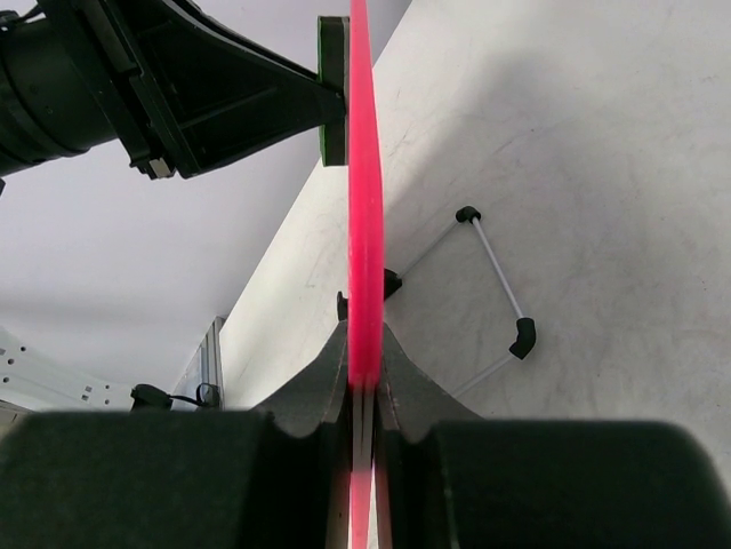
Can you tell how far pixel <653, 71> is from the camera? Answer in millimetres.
287
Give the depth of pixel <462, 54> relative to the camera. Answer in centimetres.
51.3
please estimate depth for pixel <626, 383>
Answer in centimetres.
22.5
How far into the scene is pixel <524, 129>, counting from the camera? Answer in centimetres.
36.6
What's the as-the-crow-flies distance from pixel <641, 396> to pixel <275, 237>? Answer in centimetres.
68.4
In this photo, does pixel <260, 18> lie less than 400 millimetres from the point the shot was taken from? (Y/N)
N
